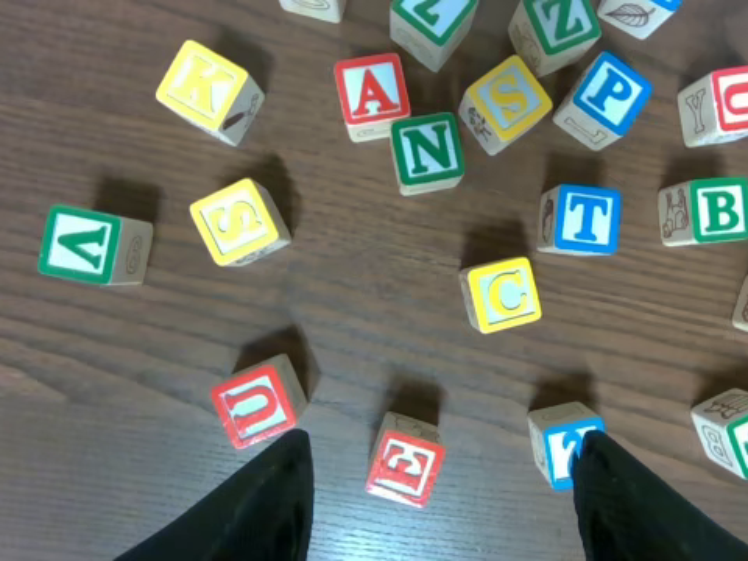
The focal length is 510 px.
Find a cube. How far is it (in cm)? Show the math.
Location: (209, 92)
Edges: (194, 123), (230, 61)
Span in pixels = √((230 - 194)² + (123 - 61)²) = 72 px
Real span ≈ 3.1 cm
Distance = focal length × real span / span in pixels = 510 × 3.1 / 72 = 22.0 cm
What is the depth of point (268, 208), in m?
0.23
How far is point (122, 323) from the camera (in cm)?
24.5
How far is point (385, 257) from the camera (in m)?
0.26
